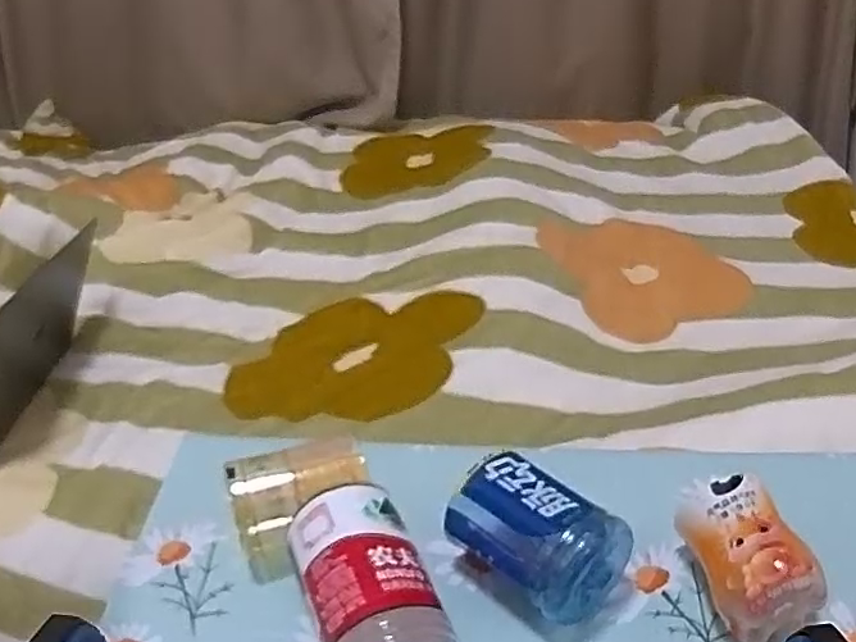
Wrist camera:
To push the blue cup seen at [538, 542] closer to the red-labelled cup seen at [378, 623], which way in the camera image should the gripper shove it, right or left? left
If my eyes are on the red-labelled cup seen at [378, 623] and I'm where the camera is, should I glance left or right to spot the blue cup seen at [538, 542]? right
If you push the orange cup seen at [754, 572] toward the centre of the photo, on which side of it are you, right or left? right
